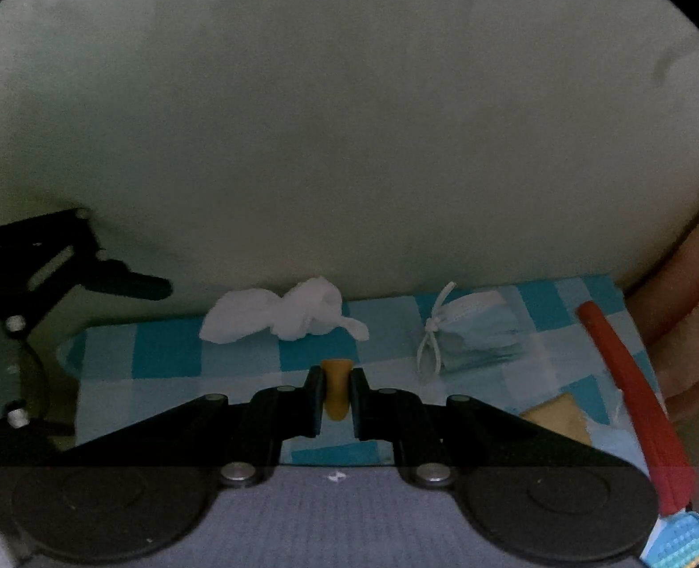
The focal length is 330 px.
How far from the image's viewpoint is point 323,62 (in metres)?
0.108

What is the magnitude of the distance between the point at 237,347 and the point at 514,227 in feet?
0.710

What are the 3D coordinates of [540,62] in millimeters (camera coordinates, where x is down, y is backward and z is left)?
(-108, -113, -92)

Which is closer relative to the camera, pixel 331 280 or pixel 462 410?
pixel 462 410

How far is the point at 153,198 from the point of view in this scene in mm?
141

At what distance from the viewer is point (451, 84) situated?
123 millimetres

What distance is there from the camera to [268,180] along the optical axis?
0.500 ft

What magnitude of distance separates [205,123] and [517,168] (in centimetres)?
16.9

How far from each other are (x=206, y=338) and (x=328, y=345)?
84 millimetres

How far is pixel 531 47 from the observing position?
10.6cm

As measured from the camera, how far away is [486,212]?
0.659 feet

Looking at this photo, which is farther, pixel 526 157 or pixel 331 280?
pixel 331 280

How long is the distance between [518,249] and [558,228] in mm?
40

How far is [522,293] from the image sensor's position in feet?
0.930

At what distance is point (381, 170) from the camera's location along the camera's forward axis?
161mm

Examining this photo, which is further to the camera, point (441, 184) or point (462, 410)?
point (441, 184)

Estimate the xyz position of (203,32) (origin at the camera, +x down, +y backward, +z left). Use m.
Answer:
(-0.092, -0.085, 0.051)
